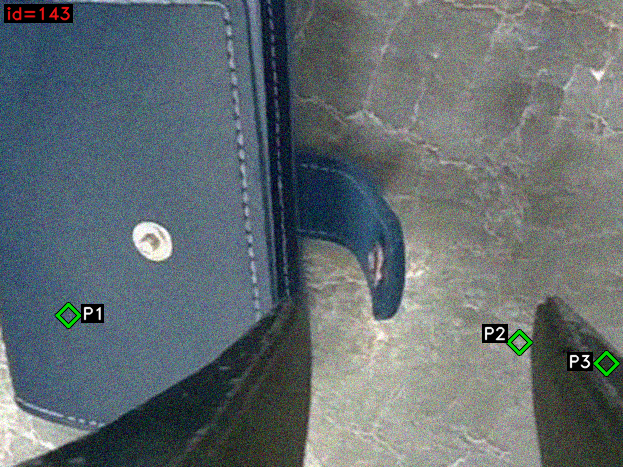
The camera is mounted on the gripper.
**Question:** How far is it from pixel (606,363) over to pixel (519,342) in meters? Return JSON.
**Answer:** {"answer_m": 0.11}

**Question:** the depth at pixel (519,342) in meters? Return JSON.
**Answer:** {"answer_m": 0.21}

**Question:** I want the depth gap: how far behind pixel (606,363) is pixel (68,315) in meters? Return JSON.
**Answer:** {"answer_m": 0.09}

